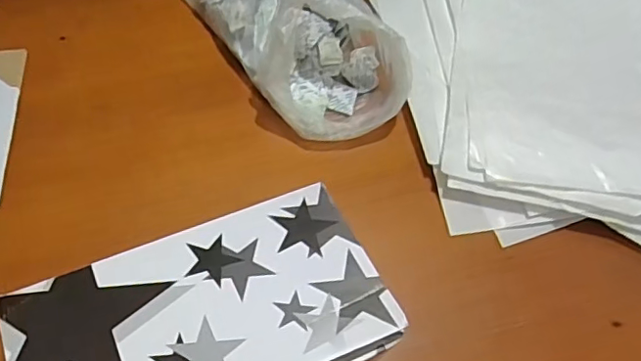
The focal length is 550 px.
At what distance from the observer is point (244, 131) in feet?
2.038

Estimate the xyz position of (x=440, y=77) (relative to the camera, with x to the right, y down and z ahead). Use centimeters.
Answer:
(13.3, -11.5, 67.0)

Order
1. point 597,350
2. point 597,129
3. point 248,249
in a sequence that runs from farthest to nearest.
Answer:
point 597,129 > point 597,350 > point 248,249

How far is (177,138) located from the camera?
61.3 centimetres

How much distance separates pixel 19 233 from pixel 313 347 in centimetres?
32.5

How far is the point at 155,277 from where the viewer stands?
16.21 inches

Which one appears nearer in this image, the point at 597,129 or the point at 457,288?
the point at 457,288

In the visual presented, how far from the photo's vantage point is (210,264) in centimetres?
42.2

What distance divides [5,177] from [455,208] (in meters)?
0.468

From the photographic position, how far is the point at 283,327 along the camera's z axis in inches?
15.76

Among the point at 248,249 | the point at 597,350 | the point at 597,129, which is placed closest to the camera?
the point at 248,249

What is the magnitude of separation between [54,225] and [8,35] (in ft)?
0.867

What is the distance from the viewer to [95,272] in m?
0.405

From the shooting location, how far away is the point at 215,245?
0.433 m

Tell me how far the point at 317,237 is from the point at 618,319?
322mm

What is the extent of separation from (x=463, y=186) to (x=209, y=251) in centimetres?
28.7

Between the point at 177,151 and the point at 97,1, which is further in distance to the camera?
the point at 97,1

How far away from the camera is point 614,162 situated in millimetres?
608

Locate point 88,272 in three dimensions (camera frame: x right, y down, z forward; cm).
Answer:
(-18.1, 7.1, 40.6)

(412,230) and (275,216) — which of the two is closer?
(275,216)

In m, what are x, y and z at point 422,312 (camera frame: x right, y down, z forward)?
(0.097, 0.130, 0.553)

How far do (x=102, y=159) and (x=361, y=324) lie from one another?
0.343 meters

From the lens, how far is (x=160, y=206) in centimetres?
56.5
